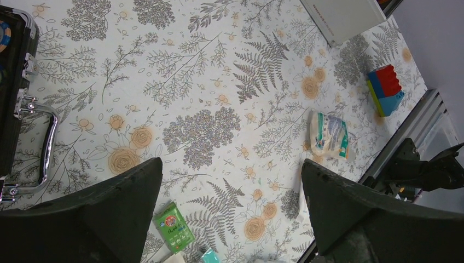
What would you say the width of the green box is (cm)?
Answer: Looks like 3.5 centimetres.
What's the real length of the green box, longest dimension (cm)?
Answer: Around 6.0 centimetres, longest side.
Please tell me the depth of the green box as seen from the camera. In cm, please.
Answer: It's about 33.0 centimetres away.
